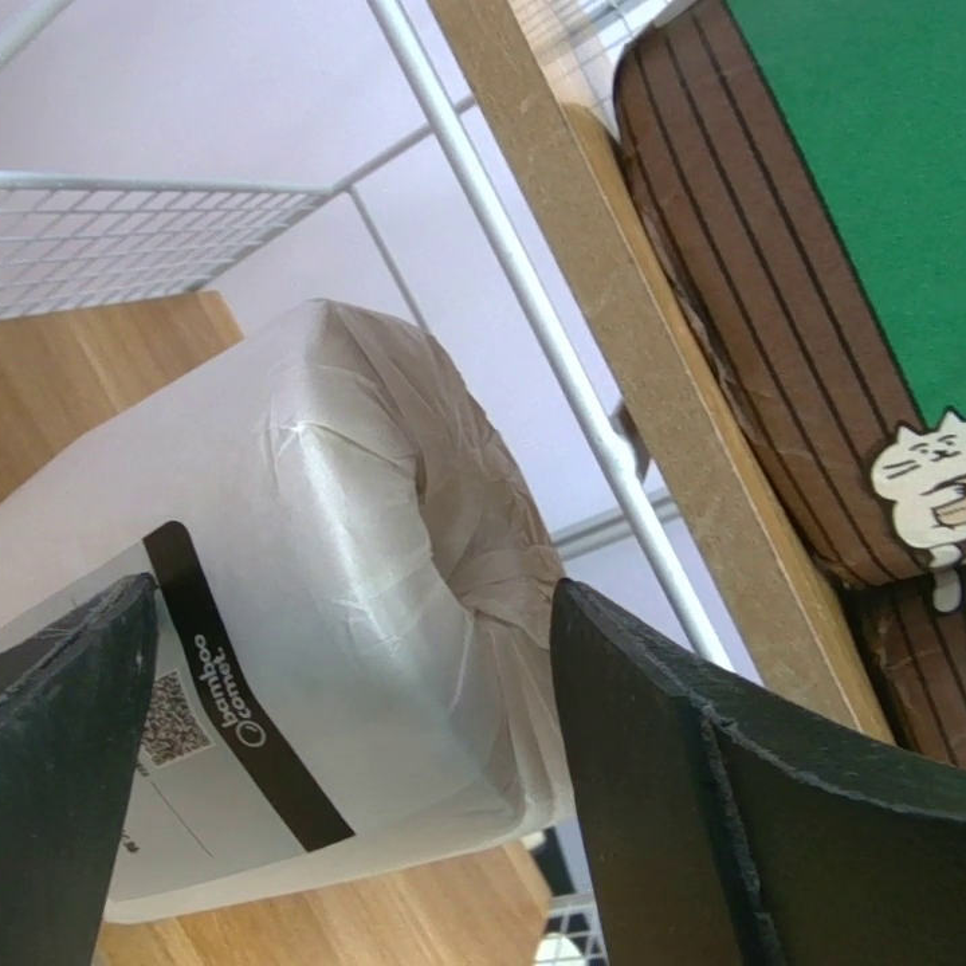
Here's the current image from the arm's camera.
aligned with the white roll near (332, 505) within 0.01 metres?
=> nope
